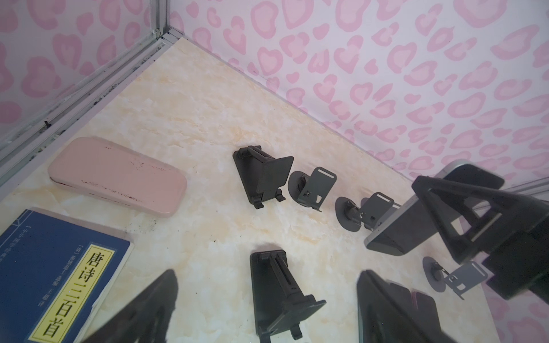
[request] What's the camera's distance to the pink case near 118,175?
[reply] 27.8 centimeters
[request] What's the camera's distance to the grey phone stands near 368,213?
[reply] 42.7 centimeters
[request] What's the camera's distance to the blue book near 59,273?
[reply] 22.4 centimeters
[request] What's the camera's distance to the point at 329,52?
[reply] 48.6 centimeters
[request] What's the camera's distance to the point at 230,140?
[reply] 42.7 centimeters
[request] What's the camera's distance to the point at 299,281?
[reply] 35.8 centimeters
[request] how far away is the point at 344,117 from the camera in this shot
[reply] 61.0 centimeters
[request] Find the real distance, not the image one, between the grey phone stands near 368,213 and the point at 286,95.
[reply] 39.1 centimeters
